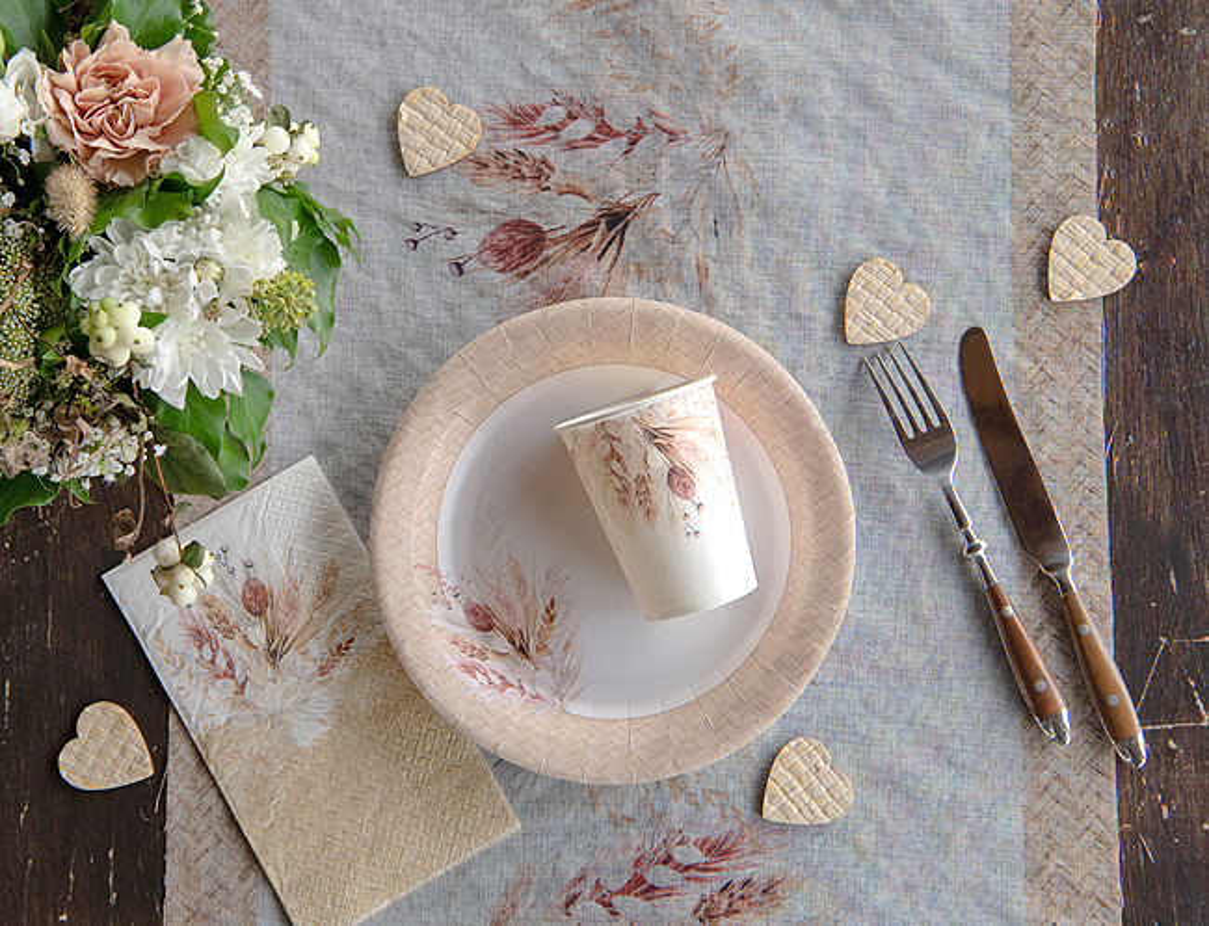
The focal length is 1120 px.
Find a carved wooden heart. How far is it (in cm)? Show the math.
Location: (105, 750)
Edges: (75, 787), (131, 716)
Apparent span = √((131 - 75)² + (787 - 716)²) = 90 px
Real span ≈ 4.6 cm
Distance = focal length · real span / apparent span = 1120 · 4.6 / 90 = 57.2 cm
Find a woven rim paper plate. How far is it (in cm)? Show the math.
Location: (579, 608)
Edges: (415, 400), (791, 701)
Apparent span = √((791 - 415)² + (701 - 400)²) = 482 px
Real span ≈ 22.9 cm
Distance = focal length · real span / apparent span = 1120 · 22.9 / 482 = 53.2 cm
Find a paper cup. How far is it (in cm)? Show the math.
Location: (666, 497)
Edges: (631, 400), (705, 610)
Apparent span = √((705 - 631)² + (610 - 400)²) = 223 px
Real span ≈ 9.7 cm
Distance = focal length · real span / apparent span = 1120 · 9.7 / 223 = 48.7 cm
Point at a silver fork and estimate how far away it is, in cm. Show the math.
Location: (942, 463)
Edges: (886, 348), (1064, 742)
Apparent span = √((1064 - 886)² + (742 - 348)²) = 432 px
Real span ≈ 22.1 cm
Distance = focal length · real span / apparent span = 1120 · 22.1 / 432 = 57.3 cm
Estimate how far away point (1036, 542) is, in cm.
57.6
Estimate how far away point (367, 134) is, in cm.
58.3
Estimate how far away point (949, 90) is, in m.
0.588
